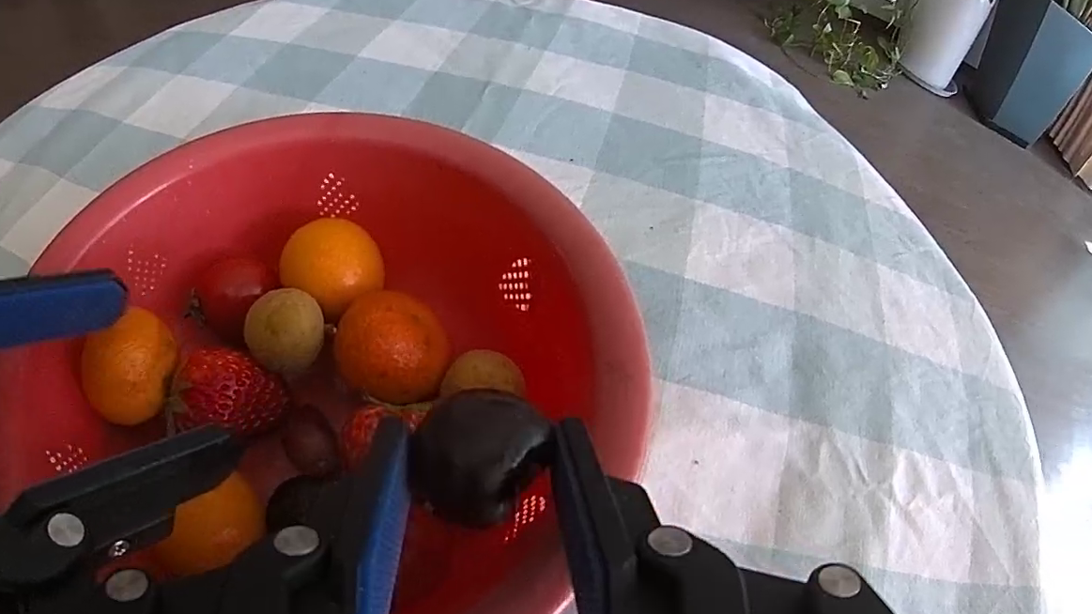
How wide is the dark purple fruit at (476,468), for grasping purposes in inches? 1.0
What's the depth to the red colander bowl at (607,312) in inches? 6.1
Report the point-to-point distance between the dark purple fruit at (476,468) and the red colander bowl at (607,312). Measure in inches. 2.6
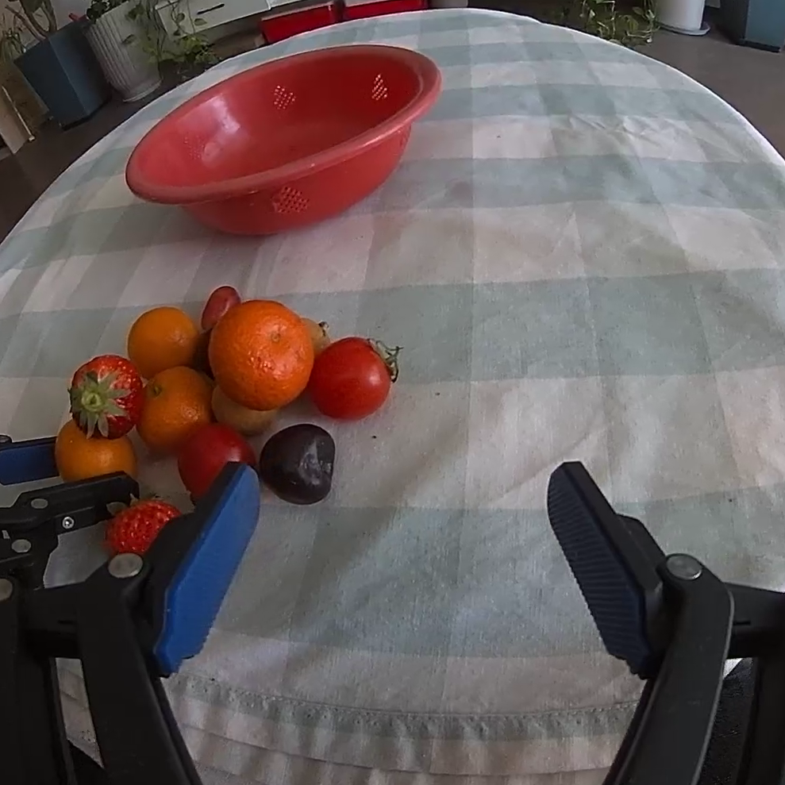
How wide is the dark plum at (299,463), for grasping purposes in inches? 1.1
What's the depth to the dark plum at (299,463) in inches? 6.5
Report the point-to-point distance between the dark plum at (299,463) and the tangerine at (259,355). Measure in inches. 1.6
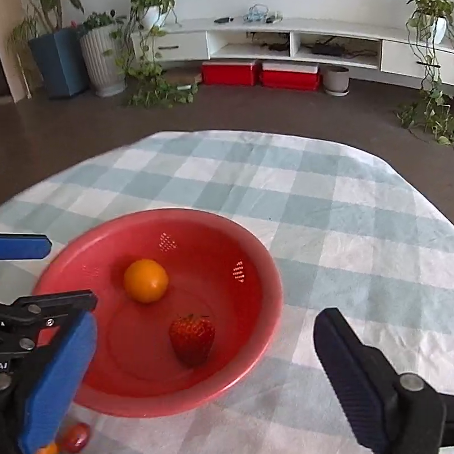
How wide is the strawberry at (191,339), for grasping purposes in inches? 1.3
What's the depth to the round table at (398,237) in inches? 13.0
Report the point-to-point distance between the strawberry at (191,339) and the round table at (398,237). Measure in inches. 9.8
